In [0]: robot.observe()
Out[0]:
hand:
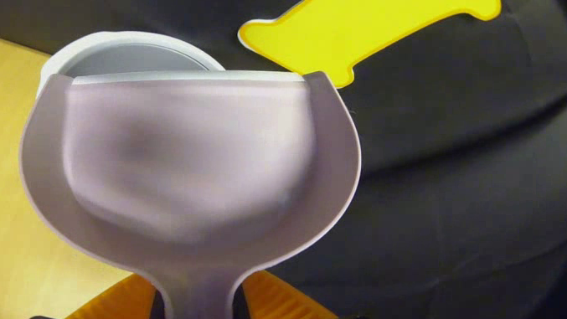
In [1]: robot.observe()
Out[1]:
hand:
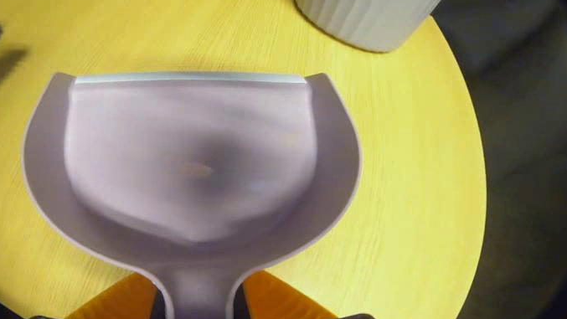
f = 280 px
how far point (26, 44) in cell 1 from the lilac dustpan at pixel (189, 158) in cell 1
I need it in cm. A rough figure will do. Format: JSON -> {"result_cm": 30}
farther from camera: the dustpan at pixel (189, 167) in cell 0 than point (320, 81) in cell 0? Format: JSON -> {"result": false}
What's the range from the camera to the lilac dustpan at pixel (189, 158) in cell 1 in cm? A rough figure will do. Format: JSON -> {"result_cm": 16}
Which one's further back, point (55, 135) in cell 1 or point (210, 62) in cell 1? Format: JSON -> {"result": "point (210, 62) in cell 1"}
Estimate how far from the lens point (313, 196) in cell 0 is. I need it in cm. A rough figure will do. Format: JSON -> {"result_cm": 17}
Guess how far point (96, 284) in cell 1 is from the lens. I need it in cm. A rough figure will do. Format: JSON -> {"result_cm": 14}
